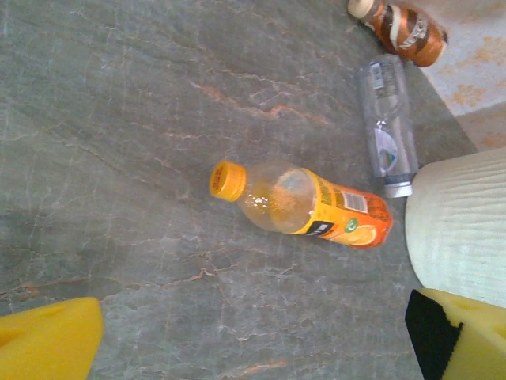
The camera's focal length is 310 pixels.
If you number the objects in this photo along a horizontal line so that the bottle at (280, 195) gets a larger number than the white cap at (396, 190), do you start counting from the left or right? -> right
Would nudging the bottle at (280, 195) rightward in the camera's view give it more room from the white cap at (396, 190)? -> no
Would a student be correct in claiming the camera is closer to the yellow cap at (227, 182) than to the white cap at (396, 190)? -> yes
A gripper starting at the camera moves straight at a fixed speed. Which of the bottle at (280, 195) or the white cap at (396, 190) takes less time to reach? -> the bottle
